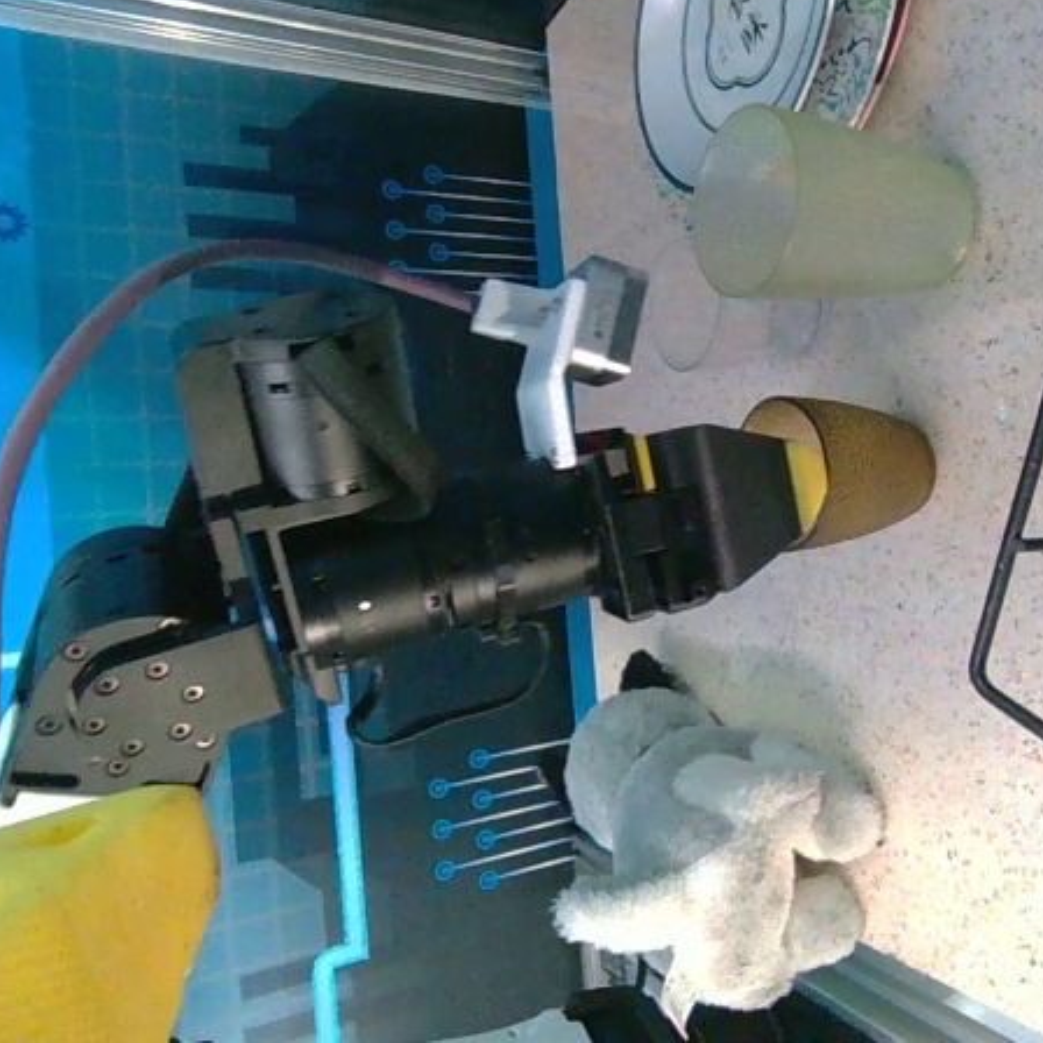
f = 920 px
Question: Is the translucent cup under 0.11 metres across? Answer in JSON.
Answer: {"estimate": true}

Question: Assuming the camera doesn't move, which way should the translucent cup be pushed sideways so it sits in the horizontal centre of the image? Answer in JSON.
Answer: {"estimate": "left"}

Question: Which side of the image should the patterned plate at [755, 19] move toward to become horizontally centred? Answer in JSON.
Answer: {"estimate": "left"}

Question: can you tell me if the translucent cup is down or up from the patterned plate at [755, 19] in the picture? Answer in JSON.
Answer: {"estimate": "down"}

